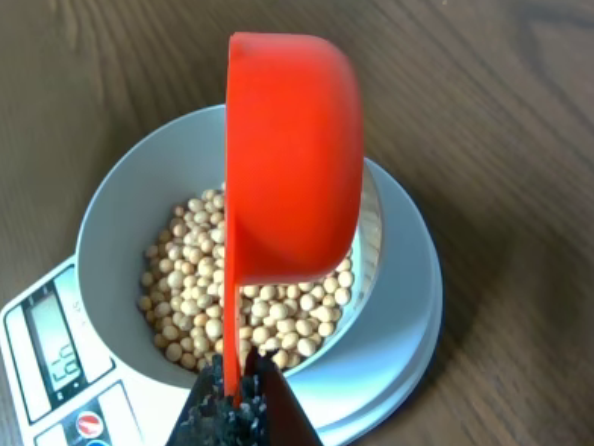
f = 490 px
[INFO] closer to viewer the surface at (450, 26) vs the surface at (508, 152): the surface at (508, 152)
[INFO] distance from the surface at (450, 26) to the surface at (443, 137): 0.084 meters
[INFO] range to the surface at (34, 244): 0.294 meters
